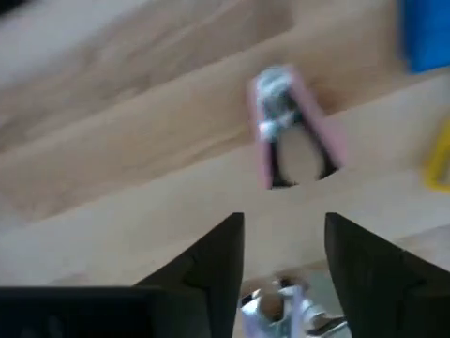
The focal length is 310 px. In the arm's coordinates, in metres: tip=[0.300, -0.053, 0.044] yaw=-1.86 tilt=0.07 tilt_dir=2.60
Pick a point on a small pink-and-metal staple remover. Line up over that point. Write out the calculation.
Small pink-and-metal staple remover: pixel (287, 124)
Going straight down, the gripper lands at: (281, 177)
Offset right in the picture ≈ 0.002 m
Offset up in the picture ≈ 0.025 m
Picture right, in the arm's axes = (cos(yaw), sin(yaw)) = (cos(-1.86), sin(-1.86)) = (-0.285, -0.958)
Picture up, in the arm's axes = (-sin(yaw), cos(yaw)) = (0.958, -0.285)
Move = offset right × picture right + offset up × picture up = 0.002 × (-0.285, -0.958) + 0.025 × (0.958, -0.285) = (0.023, -0.009) m
New position = tip + move = (0.300, -0.053) + (0.023, -0.009) = (0.323, -0.062) m
Length of the move = √(0.023² + (-0.009)²) = 0.025 m
Lined up to begin with (within 0.02 m)? 0.025 ≥ 0.02, so no
